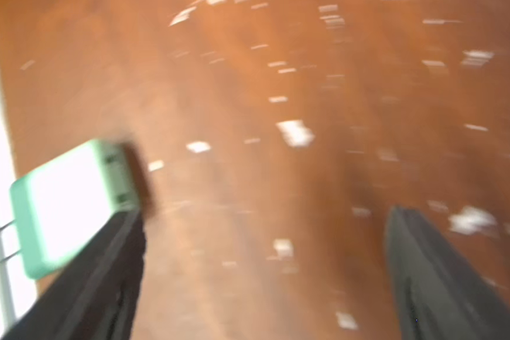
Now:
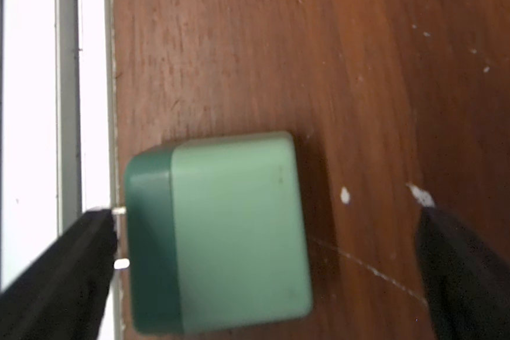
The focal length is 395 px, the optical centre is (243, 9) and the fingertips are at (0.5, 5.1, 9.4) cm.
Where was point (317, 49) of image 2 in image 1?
[123, 87]
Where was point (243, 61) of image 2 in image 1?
[84, 111]
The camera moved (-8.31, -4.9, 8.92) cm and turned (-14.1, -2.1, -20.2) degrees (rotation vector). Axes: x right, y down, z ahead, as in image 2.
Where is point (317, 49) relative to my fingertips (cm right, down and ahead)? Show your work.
Match in image 1: (123, 87)
Lens distortion: small
Without the rotation = (123, 87) rotated by (14.1, 2.1, 20.2) degrees = (137, -52)
Parallax in x = 137 - 317 = -180 px
Pixels from centre = 137 - 243 = -106 px
Depth = (focal length * move right - pixels from centre * move ahead) / parallax = (395 * (-8.31) - (-106) * 8.92) / (-180) = (-3282.45 - (-945.52)) / (-180) = -2336.93 / (-180) = 13.0 cm
Right of the camera = (x - centre x) * depth / focal length = (317 - 243) * 13.0 / 395 = 2.4 cm
Down from the camera = (y - centre y) * depth / focal length = (49 - 9) * 13.0 / 395 = 1.3 cm
Offset = (right, down, depth) - fingertips = (2.4, 1.3, 13.0) - (0.5, 5.1, 9.4) = (1.9, -3.8, 3.6) cm
Between the fingers? no
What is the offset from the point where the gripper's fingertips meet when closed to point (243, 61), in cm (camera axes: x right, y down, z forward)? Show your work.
Match in image 1: (84, 111)
Lens distortion: small
Without the rotation = (84, 111) rotated by (14.1, 2.1, 20.2) degrees = (95, -43)
Parallax in x = 95 - 243 = -148 px
Pixels from centre = 95 - 243 = -148 px
Depth = (focal length * move right - pixels from centre * move ahead) / parallax = (395 * (-8.31) - (-148) * 8.92) / (-148) = (-3282.45 - (-1320.16)) / (-148) = -1962.29 / (-148) = 13.3 cm
Right of the camera = (x - centre x) * depth / focal length = (243 - 243) * 13.3 / 395 = 0.0 cm
Down from the camera = (y - centre y) * depth / focal length = (61 - 9) * 13.3 / 395 = 1.8 cm
Offset = (right, down, depth) - fingertips = (0.0, 1.8, 13.3) - (0.5, 5.1, 9.4) = (-0.5, -3.3, 3.9) cm
Between the fingers? no
